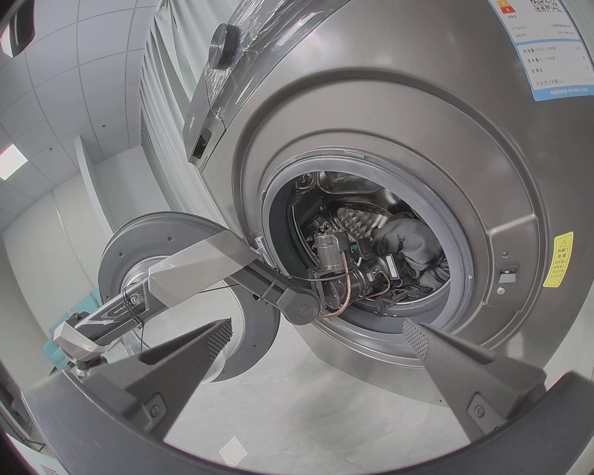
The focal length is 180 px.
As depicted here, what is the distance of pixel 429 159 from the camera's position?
0.112m

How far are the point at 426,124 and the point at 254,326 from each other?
0.450 m

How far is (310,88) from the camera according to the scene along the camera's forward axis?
137 mm

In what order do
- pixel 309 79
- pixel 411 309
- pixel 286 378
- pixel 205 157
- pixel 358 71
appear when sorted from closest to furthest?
1. pixel 358 71
2. pixel 309 79
3. pixel 411 309
4. pixel 205 157
5. pixel 286 378

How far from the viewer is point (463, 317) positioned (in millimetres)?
151

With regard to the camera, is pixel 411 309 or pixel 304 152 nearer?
pixel 304 152

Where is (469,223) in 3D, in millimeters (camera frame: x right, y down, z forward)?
(140, -10, 113)

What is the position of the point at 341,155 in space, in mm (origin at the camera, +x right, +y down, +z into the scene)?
(41, -77, 160)

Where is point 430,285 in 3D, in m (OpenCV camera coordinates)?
(0.218, 0.083, 0.255)

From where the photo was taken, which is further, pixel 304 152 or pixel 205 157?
pixel 205 157

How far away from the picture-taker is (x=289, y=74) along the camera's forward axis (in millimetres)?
135

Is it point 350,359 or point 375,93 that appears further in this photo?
point 350,359

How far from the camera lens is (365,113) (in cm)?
12.4

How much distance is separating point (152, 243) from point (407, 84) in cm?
45.3

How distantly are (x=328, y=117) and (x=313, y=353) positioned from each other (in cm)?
78.4

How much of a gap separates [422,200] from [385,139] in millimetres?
59

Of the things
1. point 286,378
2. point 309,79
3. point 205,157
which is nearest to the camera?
point 309,79

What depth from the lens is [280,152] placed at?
8.41 inches

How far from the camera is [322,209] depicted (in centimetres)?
60.9

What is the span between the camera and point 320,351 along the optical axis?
541mm

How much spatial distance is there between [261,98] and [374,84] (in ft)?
0.410

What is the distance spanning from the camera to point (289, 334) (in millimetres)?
843

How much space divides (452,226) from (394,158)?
0.249 feet
